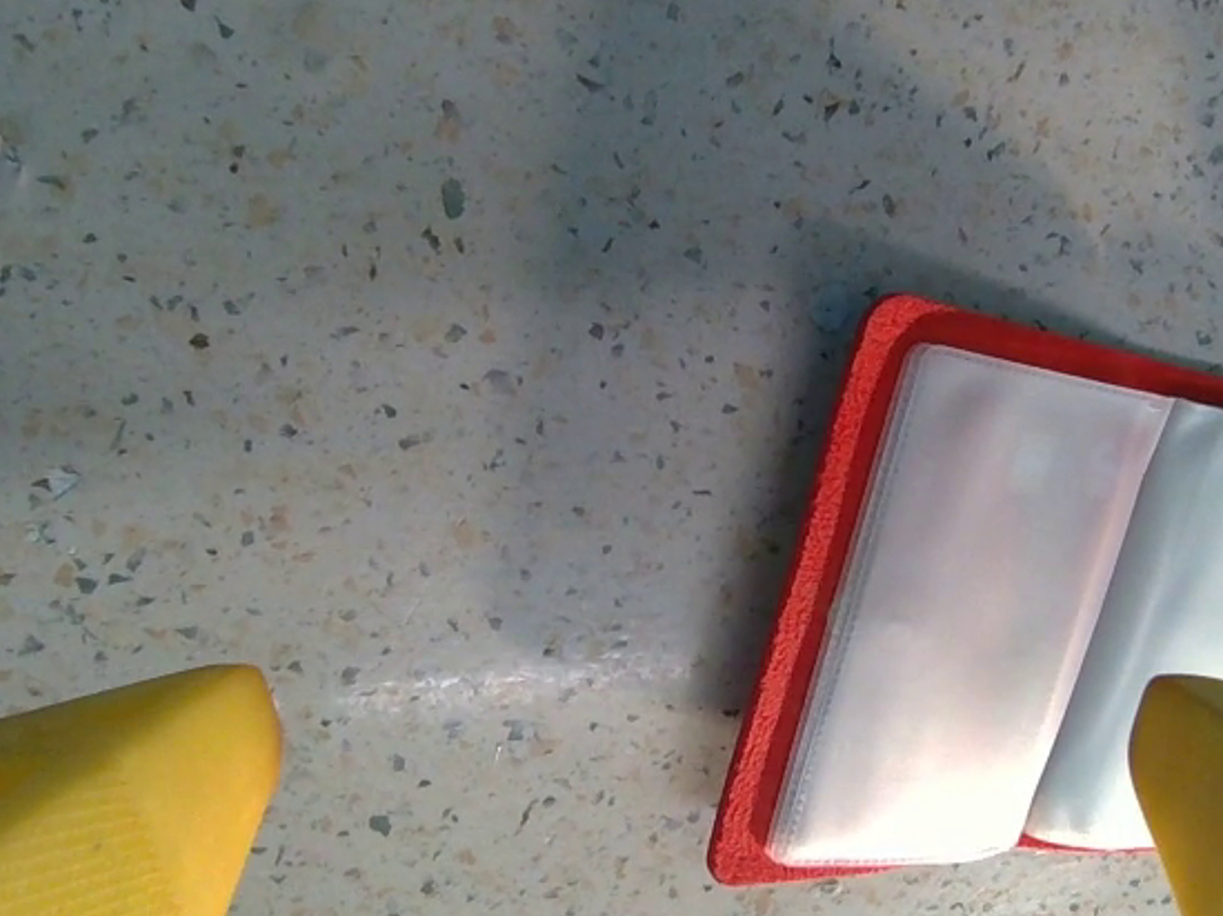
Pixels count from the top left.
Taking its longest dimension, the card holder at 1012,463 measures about 0.10m.
